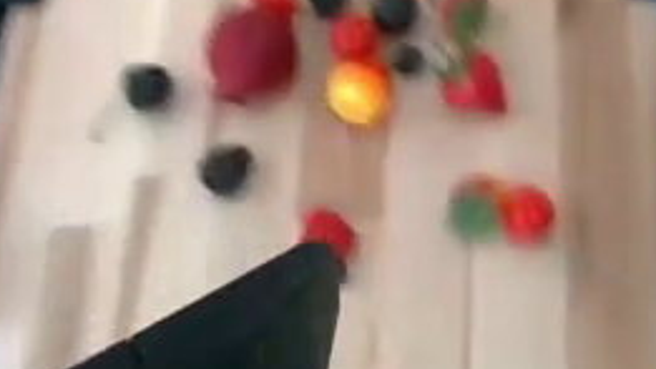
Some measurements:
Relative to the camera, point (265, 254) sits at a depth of 0.416 m.
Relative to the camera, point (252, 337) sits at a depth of 0.082 m.
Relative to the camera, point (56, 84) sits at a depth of 0.487 m.
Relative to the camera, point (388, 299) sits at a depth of 0.390 m.
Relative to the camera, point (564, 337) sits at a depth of 0.359 m.
